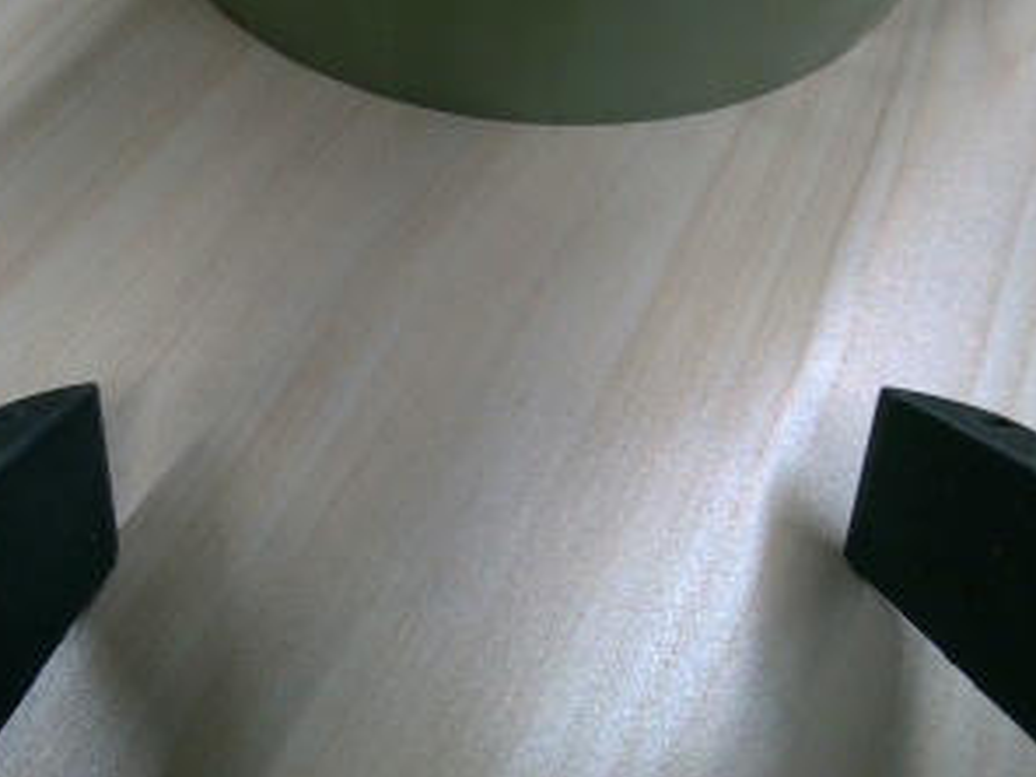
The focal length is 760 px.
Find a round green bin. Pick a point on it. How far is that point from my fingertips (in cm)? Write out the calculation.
Where the fingertips would meet: pixel (478, 411), depth ≈ 11.4 cm
Round green bin: pixel (558, 33), depth ≈ 10.9 cm
Ahead = object depth - fingertip depth = 10.9 - 11.4 = -0.5 cm
Right of the fingertips ≈ 1.1 cm
Down from the fingertips ≈ -5.5 cm
Distance = √(ahead² + right² + down²) = √((-0.5)² + 1.1² + (-5.5)²) = 5.6 cm
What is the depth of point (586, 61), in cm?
11.4
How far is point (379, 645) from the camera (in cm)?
9.2
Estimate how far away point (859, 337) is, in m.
0.11
